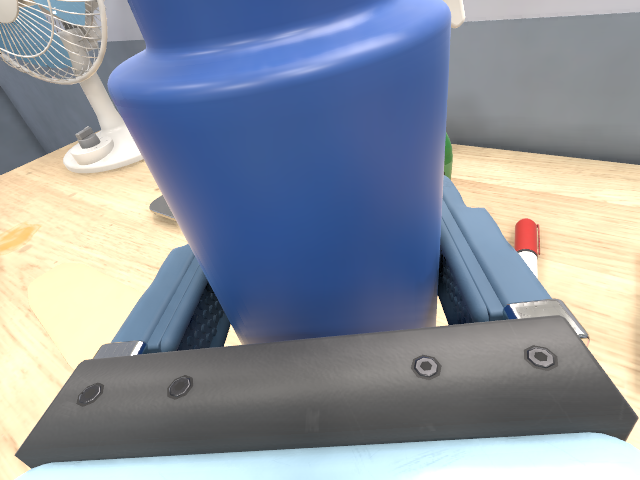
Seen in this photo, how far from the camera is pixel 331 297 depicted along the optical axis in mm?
82

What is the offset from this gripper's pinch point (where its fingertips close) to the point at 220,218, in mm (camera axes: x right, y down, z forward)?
(-23, 4, -82)

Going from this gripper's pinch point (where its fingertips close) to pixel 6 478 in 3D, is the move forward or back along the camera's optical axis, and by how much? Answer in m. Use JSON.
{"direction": "forward", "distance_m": 0.086}

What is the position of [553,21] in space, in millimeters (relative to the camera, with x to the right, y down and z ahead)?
(244, -228, 373)

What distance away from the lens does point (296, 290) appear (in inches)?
3.17

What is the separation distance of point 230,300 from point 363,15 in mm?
71

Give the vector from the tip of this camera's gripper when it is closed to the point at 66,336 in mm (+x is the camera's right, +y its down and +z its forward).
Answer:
(-237, 97, 176)

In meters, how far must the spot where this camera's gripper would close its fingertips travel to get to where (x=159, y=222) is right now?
0.374

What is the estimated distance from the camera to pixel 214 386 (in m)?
0.063

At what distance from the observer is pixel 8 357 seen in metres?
0.322

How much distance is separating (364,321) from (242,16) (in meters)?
0.069

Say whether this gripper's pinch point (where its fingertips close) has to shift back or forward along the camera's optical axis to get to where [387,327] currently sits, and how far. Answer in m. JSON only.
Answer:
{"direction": "back", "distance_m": 0.058}

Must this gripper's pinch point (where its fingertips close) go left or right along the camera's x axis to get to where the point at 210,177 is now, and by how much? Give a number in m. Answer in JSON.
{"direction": "left", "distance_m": 0.023}

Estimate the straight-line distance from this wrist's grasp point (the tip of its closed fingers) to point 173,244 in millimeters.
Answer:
319

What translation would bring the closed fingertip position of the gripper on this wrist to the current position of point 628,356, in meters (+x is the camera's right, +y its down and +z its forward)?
(0.204, 0.087, 0.087)

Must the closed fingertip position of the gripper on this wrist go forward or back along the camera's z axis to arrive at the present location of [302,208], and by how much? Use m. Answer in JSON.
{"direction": "back", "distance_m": 0.087}

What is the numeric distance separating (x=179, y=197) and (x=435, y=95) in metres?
0.055

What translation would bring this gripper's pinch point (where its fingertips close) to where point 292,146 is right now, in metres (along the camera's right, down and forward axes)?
(-0.008, -0.007, -0.094)

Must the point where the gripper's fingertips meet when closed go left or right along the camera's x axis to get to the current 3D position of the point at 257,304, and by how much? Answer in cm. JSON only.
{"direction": "left", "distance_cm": 1.9}

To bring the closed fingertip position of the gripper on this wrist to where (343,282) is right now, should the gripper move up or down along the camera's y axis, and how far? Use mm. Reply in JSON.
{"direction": "down", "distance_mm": 18}
